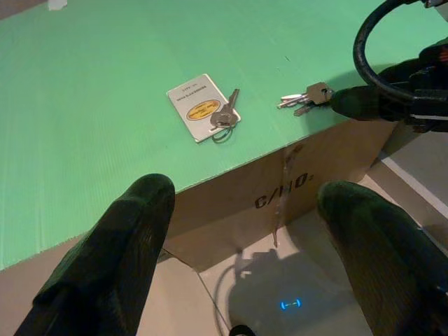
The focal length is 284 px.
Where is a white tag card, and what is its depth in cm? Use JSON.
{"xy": [197, 107], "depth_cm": 27.2}
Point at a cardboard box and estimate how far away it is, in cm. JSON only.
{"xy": [280, 189], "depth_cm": 43.5}
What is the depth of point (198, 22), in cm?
34.2
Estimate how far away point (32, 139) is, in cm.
29.3
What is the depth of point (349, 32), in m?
0.29
